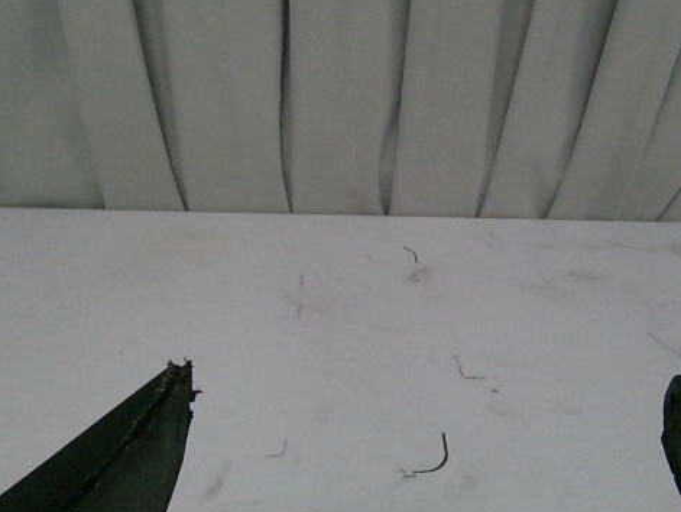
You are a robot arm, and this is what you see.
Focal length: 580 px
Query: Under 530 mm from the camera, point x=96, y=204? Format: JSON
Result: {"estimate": false}
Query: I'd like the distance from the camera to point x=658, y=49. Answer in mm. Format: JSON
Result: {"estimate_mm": 549}
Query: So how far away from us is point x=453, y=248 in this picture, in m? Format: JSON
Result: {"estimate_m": 0.645}
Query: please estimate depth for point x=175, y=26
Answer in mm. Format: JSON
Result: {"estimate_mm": 563}
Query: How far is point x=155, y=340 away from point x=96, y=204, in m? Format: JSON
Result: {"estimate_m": 0.276}
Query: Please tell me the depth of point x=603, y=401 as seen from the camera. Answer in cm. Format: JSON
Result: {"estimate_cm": 44.8}
